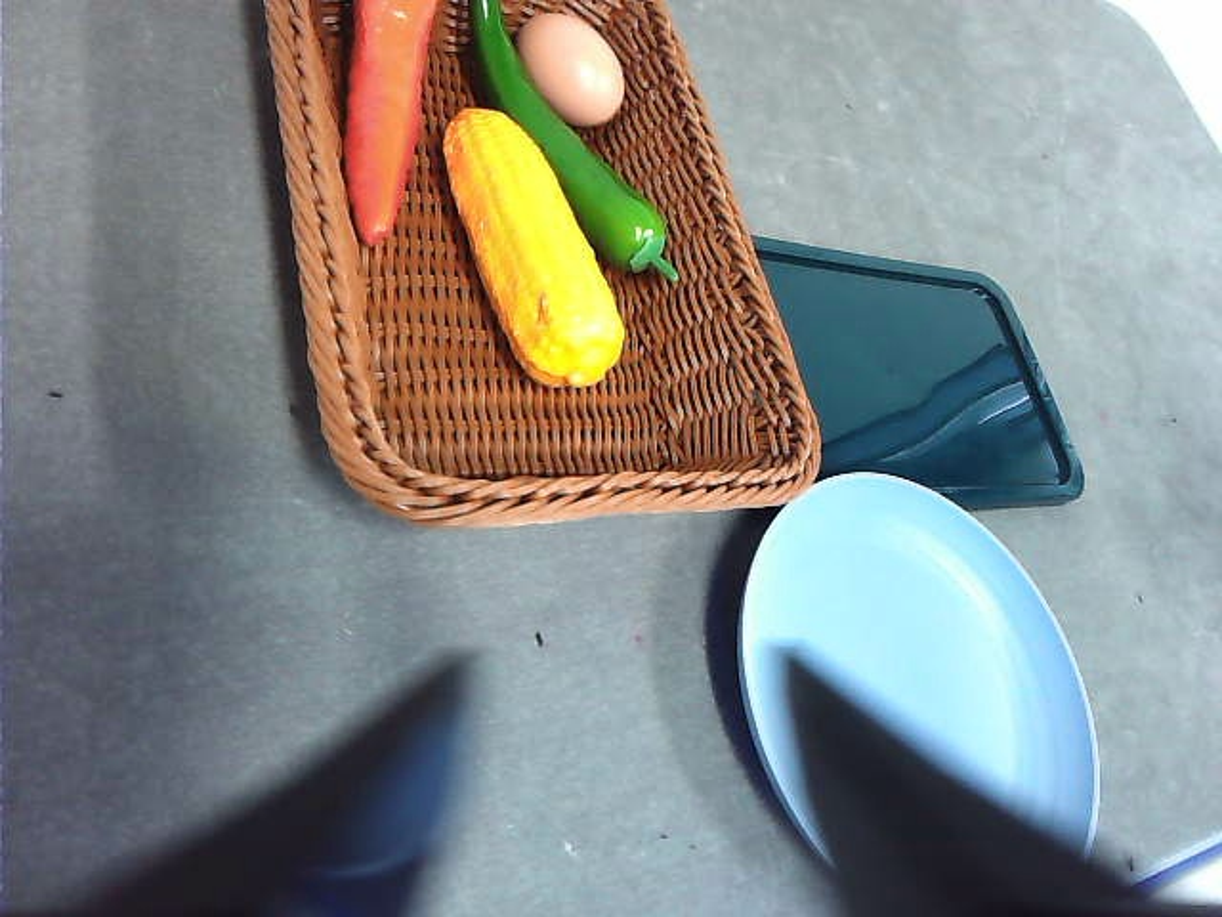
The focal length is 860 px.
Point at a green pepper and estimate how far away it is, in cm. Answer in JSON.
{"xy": [575, 161], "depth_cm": 39.4}
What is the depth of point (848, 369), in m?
0.482
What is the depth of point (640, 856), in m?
0.314
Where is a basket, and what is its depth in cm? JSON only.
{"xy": [556, 409], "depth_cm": 36.6}
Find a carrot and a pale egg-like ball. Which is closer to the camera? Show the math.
Carrot: pixel (386, 106), depth ≈ 34.8 cm
Pale egg-like ball: pixel (569, 65), depth ≈ 41.2 cm
Depths: 34.8 < 41.2
Closer: carrot
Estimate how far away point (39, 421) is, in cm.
28.2
